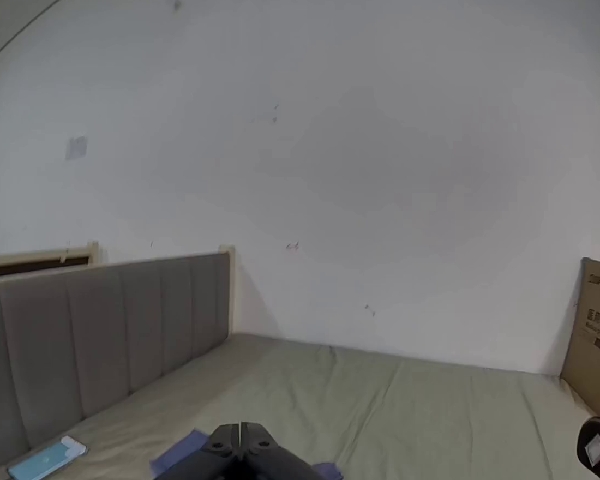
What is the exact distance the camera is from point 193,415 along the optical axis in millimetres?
603

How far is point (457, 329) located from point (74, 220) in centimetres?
209.0

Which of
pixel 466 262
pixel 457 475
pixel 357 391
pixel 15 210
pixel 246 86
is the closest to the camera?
pixel 457 475

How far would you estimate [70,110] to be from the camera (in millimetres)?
1561

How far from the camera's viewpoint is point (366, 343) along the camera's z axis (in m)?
1.184

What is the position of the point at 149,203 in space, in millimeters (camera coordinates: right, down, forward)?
(-734, -206, 1417)

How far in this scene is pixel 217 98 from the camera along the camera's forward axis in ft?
4.354

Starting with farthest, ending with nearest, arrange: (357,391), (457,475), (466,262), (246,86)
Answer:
(246,86)
(466,262)
(357,391)
(457,475)

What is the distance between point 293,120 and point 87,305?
103.9 cm

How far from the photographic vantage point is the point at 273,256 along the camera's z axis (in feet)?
4.181

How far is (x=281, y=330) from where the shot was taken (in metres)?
1.265

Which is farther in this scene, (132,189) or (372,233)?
(132,189)

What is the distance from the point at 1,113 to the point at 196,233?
8.392 feet

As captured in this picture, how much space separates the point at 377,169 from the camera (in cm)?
117.8

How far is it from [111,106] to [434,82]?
1634 mm

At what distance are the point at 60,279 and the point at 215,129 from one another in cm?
103.0

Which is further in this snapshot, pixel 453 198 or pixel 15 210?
pixel 15 210

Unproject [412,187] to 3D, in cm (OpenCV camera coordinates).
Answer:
(42.9, -20.6, 114.6)

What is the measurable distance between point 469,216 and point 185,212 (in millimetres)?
1196

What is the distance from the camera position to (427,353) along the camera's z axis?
1123 mm

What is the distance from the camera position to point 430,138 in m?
1.127

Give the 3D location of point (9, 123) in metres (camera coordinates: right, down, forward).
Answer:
(-2.365, -1.182, 1.761)

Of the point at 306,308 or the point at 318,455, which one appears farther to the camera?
the point at 306,308
